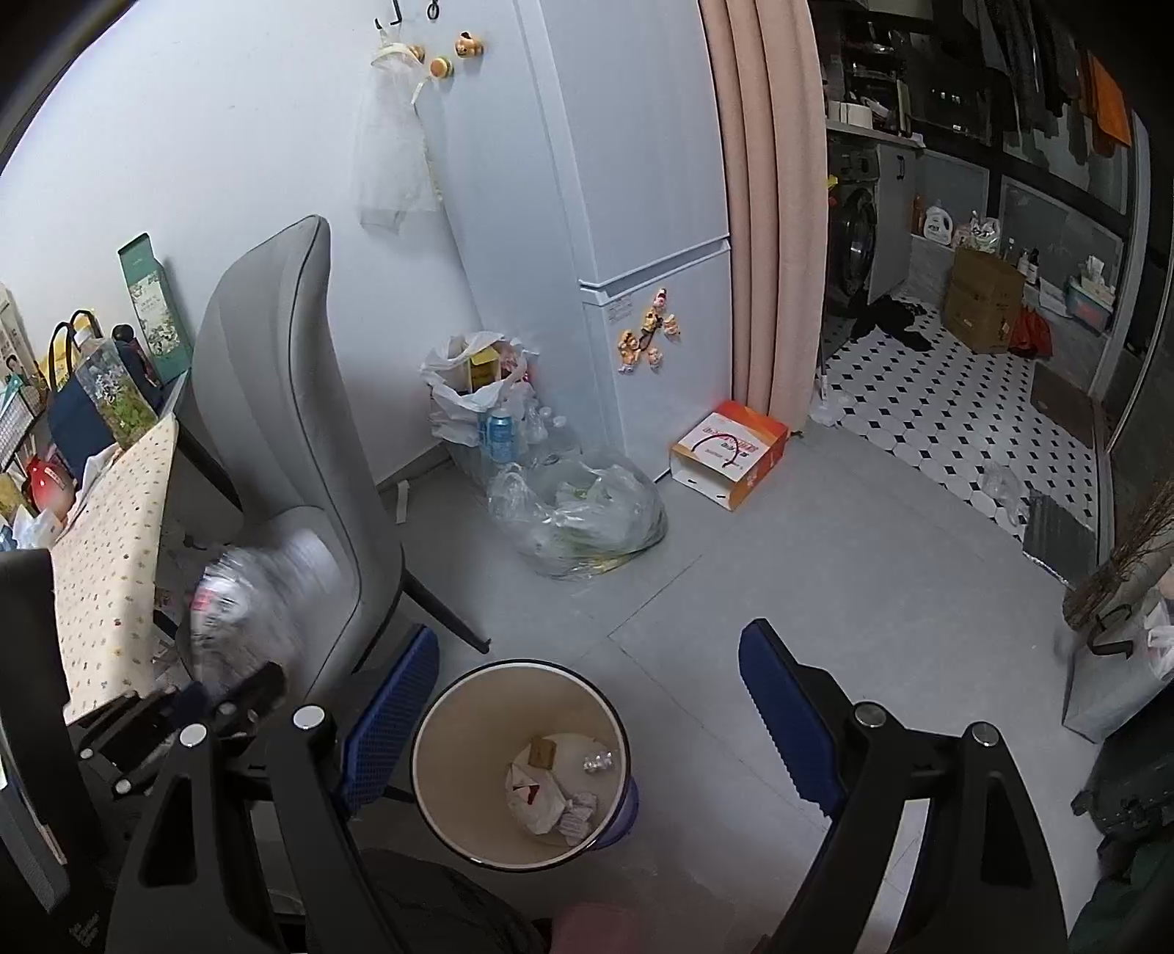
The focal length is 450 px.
Prompt: Is the plastic bag near (577, 514) wider than what fits between fingers that open to 0.2 m?
Response: Yes.

Prompt: If a person carried the fridge near (577, 140) to the plastic bag near (577, 514), would they be moving it farther from the camera or closer to the camera?
Response: farther

Prompt: is the fridge near (577, 140) down or up from the round trash bin near (486, 717) in the frame
Response: up

